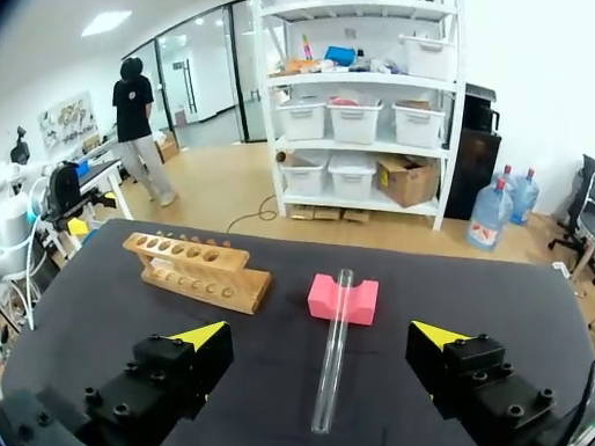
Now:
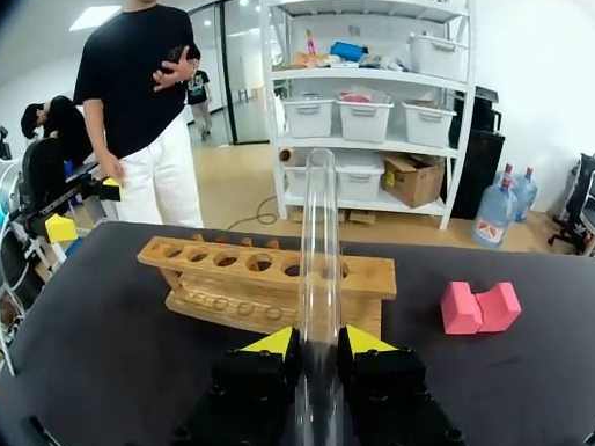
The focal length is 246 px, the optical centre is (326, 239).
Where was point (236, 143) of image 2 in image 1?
[248, 140]
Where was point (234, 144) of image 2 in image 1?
[246, 141]
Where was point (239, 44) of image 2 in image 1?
[249, 45]
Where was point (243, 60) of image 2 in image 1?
[253, 61]
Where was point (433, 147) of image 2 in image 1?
[423, 148]
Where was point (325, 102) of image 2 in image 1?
[317, 106]
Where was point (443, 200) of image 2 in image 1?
[437, 201]
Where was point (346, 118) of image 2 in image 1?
[336, 121]
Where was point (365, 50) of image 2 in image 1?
[360, 52]
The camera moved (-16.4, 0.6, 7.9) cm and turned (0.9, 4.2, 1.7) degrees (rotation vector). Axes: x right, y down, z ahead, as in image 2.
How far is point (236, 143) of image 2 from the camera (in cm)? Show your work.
Same point in image 1: (248, 140)
Lens distortion: too large to triangulate
Depth ~ 329.8 cm
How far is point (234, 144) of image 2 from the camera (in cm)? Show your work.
Same point in image 1: (246, 141)
Lens distortion: too large to triangulate
Depth ~ 329.2 cm
